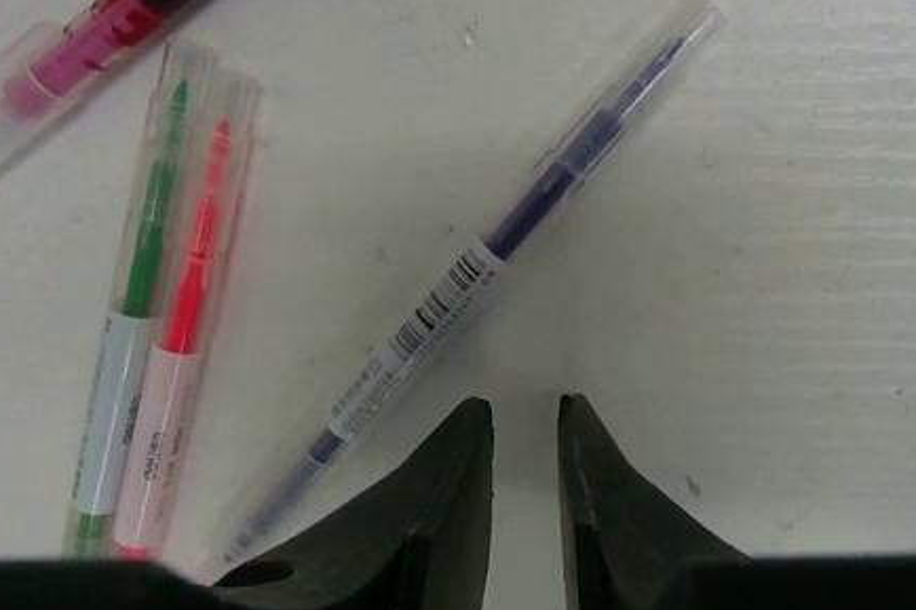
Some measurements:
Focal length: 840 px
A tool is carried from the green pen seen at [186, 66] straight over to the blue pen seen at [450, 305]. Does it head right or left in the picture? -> right
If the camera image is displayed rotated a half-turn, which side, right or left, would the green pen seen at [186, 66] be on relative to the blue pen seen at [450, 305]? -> right
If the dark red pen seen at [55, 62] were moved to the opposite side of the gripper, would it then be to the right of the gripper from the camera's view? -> yes
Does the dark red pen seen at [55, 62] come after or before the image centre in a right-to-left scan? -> after
